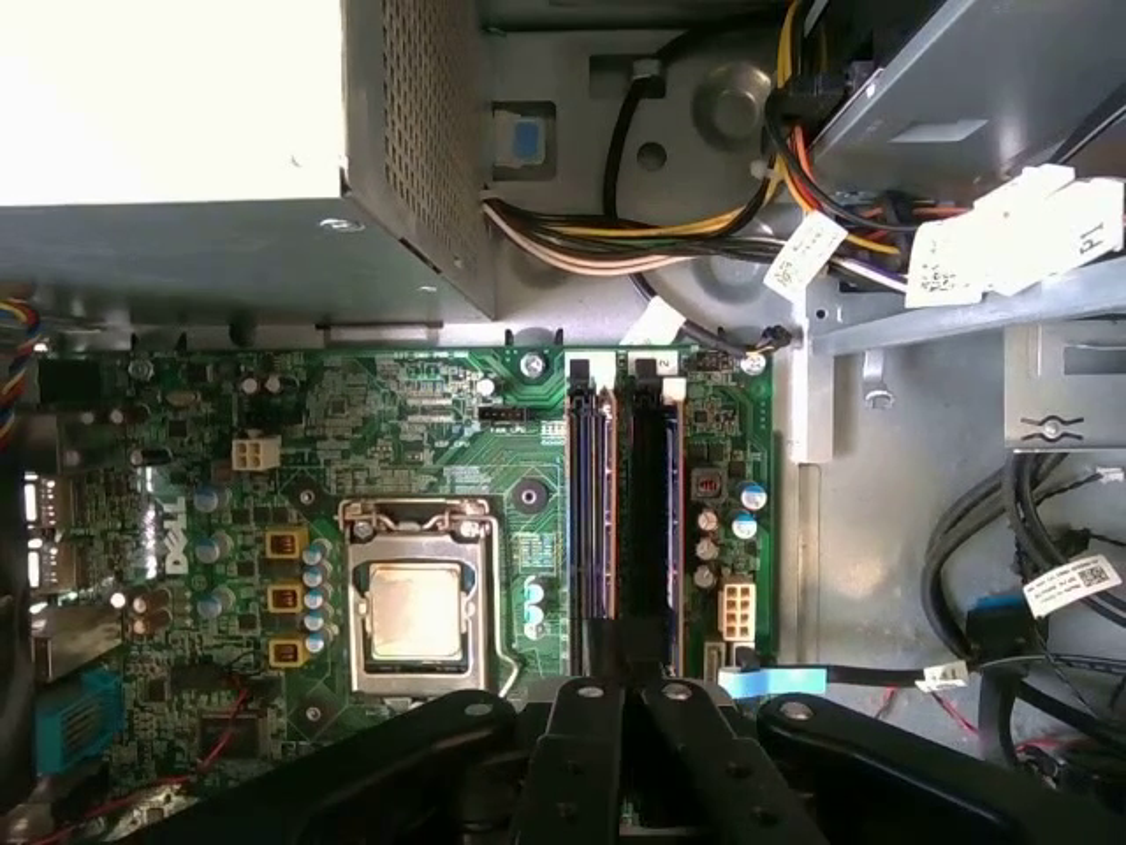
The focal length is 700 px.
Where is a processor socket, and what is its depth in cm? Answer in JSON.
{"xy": [424, 558], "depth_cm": 23.0}
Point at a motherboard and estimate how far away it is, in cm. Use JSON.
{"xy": [310, 541], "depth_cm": 23.4}
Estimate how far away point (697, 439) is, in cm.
23.0
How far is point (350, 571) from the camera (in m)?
0.230
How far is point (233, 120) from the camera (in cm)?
8.7
